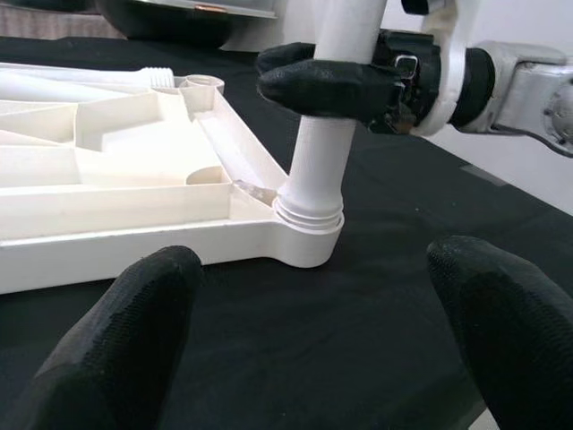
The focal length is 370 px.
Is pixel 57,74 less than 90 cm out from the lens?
yep
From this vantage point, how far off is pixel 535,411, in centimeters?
approx. 6.4 cm
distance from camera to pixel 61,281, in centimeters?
approx. 22.6 cm
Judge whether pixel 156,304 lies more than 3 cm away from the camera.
yep
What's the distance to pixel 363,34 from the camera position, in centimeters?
approx. 20.6 cm
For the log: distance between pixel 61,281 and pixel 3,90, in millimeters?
approx. 262 mm
